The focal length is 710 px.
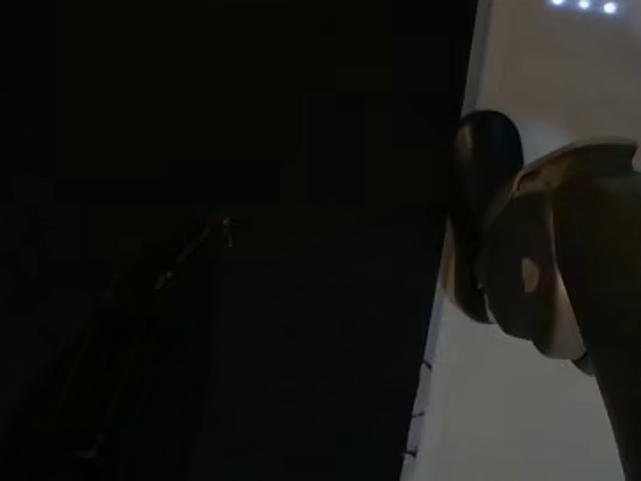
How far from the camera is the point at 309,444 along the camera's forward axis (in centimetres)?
64.2

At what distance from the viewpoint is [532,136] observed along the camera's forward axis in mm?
588

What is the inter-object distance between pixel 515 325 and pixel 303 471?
365 millimetres

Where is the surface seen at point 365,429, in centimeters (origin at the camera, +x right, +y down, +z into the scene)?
(4.1, 16.5, 63.9)

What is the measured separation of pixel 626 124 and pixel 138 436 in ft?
1.93

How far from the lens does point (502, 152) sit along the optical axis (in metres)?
0.56

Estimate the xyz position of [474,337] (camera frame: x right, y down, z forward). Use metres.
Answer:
(0.137, 0.086, 0.628)

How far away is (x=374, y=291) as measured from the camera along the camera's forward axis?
1.996ft

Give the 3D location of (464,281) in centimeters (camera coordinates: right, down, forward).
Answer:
(13.1, 3.6, 63.9)

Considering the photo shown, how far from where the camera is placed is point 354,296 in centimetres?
60.9

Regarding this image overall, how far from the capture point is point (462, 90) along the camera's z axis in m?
0.57

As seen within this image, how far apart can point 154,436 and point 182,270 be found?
0.02 metres

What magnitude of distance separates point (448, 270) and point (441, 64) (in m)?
0.17

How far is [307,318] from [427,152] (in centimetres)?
17.3

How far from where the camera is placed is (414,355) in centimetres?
61.9

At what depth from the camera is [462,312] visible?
2.048ft

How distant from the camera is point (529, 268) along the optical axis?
310 millimetres
